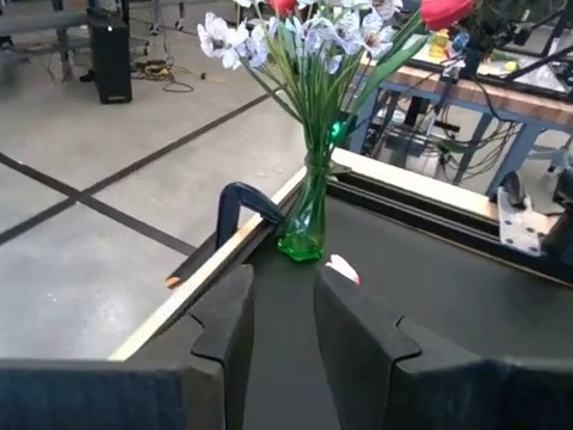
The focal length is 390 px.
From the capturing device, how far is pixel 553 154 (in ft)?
9.607

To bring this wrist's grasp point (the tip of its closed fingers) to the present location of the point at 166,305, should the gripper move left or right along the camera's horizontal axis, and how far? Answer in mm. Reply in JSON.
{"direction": "left", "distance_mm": 125}

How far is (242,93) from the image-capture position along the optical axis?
11.839ft

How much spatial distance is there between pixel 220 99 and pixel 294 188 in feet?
9.930

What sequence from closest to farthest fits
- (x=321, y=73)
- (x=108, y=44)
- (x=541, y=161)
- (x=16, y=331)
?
(x=321, y=73) → (x=16, y=331) → (x=108, y=44) → (x=541, y=161)

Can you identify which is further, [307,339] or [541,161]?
[541,161]

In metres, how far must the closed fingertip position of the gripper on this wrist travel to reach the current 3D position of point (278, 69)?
0.285

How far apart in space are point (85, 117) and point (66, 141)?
407mm

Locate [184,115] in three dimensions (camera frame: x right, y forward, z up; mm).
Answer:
(-813, 3015, 790)

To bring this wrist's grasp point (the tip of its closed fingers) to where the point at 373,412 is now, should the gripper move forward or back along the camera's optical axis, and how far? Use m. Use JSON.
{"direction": "back", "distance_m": 0.040}

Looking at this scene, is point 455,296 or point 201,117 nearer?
point 455,296

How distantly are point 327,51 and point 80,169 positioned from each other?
7.256 feet

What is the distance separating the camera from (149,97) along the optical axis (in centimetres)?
322.1

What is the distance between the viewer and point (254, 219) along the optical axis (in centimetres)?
52.6

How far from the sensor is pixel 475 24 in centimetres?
139.4

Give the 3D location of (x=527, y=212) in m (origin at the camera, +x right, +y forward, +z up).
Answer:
(0.378, 0.642, 0.005)

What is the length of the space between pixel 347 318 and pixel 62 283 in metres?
1.656

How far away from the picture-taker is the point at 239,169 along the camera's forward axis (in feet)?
7.986

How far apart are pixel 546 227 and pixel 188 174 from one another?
1961 mm

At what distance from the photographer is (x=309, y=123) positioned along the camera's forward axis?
396mm

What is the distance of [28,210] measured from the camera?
5.820 feet

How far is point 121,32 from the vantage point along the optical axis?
2.809m

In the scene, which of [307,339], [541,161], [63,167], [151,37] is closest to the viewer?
[307,339]

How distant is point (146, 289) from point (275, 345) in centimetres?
125.7

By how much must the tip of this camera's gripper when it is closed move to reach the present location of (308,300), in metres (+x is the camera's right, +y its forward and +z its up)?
(0.023, 0.329, -0.076)

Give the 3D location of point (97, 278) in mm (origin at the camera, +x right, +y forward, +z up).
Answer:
(-768, 1502, -259)

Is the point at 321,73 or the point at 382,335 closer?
the point at 382,335
